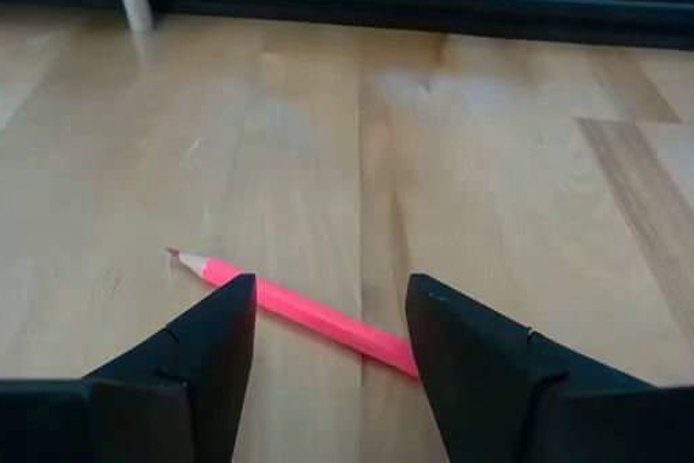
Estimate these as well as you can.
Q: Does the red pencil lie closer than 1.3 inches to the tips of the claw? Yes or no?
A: Yes
